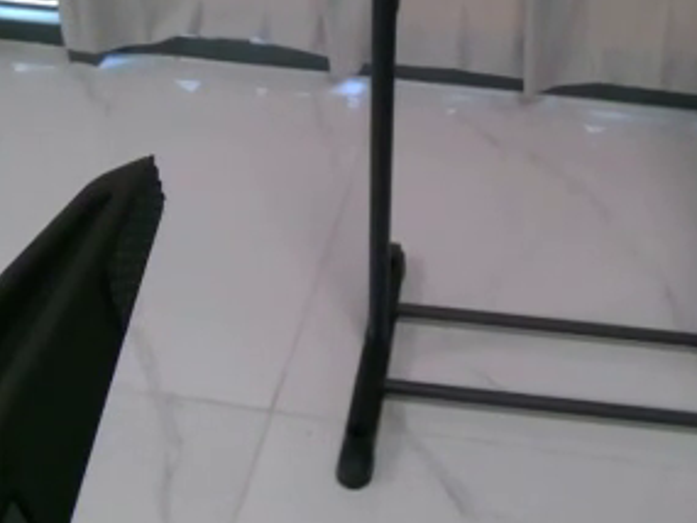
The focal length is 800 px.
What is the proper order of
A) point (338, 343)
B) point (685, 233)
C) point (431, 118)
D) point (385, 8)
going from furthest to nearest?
point (431, 118) → point (685, 233) → point (338, 343) → point (385, 8)

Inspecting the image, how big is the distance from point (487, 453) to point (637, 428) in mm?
194

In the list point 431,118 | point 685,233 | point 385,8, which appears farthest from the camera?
point 431,118

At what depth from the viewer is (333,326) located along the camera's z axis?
3.670ft

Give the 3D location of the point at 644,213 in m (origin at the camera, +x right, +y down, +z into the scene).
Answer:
(0.509, -0.081, 1.330)

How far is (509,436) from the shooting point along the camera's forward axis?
0.973m

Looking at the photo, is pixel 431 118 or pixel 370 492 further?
pixel 431 118

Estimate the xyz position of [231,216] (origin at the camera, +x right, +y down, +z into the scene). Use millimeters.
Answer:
(-186, -74, 1310)

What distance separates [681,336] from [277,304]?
22.38 inches

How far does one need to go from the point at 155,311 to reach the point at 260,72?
72.3 centimetres

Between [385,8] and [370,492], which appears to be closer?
[385,8]

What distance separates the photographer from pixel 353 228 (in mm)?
1298

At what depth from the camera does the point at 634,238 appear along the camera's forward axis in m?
1.277

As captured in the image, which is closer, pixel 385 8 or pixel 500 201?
pixel 385 8

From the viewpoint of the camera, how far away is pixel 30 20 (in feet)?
5.696

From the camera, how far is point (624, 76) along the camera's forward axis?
1605 mm

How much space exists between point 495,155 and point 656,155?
31.1 cm

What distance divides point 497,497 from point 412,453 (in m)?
0.111

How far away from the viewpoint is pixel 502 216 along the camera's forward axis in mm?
1325

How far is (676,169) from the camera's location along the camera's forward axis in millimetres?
1427

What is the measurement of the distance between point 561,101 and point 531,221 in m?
0.426

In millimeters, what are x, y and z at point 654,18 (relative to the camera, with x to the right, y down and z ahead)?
(620, -491, 1540)

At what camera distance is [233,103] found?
1588 millimetres
